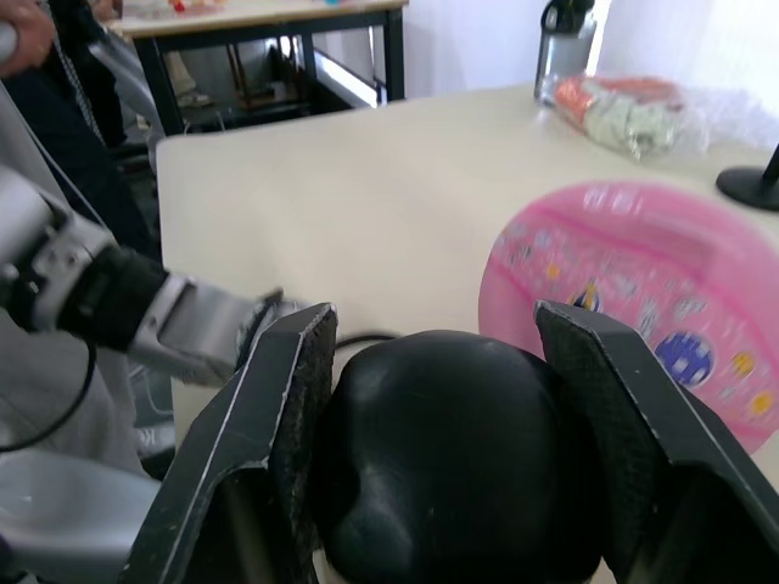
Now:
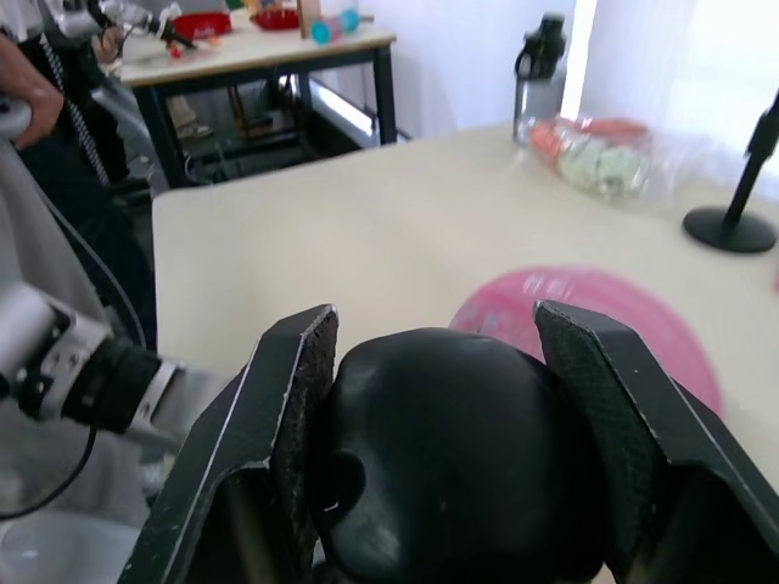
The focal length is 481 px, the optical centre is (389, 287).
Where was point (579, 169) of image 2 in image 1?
[608, 125]
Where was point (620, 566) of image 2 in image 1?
on the gripper
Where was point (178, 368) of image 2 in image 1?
[188, 282]
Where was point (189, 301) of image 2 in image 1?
[195, 241]
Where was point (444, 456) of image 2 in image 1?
on the gripper
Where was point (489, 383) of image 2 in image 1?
on the gripper
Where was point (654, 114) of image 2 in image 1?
[683, 76]
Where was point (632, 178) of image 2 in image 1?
[664, 133]
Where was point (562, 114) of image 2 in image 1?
[588, 72]
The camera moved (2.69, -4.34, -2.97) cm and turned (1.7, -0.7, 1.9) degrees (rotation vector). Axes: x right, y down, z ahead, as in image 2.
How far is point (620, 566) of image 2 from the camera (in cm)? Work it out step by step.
Match in image 1: it moves with the camera, so can't triangulate
Depth by eye ~ 6.2 cm
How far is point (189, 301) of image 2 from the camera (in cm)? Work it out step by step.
Match in image 1: (195, 241)
Lens distortion: small
Corrected for the turn = (195, 241) rotated by (-1.7, 0.7, -1.9) degrees = (201, 262)
Parallax in y = 262 - 301 = -39 px
Pixels from centre = 262 - 287 = -25 px
Depth = (focal length * move down - pixels from centre * move ahead) / parallax = (481 * (-4.34) - (-25) * (-2.97)) / (-39) = (-2087.54 - 74.25) / (-39) = -2161.79 / (-39) = 55.4 cm
